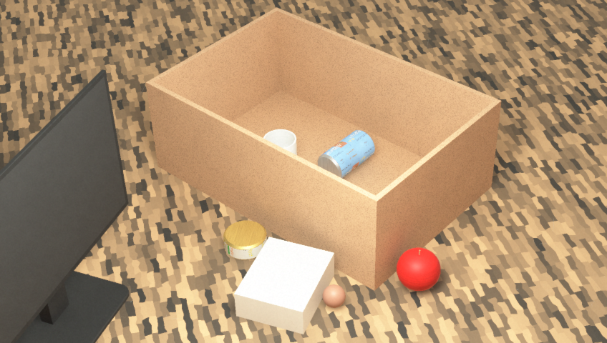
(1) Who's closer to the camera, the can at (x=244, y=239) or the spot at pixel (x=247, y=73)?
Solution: can at (x=244, y=239)
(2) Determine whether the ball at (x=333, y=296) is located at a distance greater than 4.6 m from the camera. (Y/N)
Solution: N
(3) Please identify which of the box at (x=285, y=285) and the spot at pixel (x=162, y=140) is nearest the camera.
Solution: box at (x=285, y=285)
